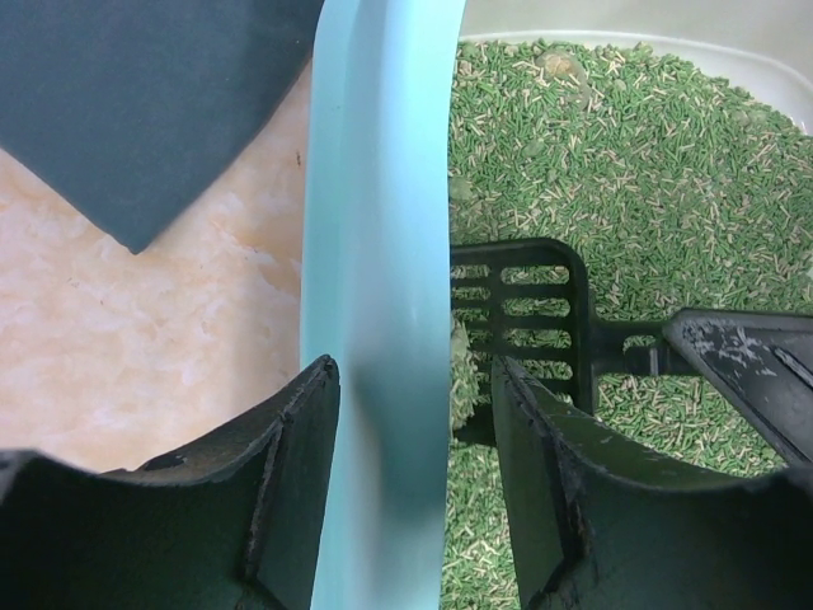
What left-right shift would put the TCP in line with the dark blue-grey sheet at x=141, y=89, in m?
About 0.134 m left.

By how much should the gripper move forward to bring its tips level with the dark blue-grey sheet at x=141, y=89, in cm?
Approximately 15.0 cm.

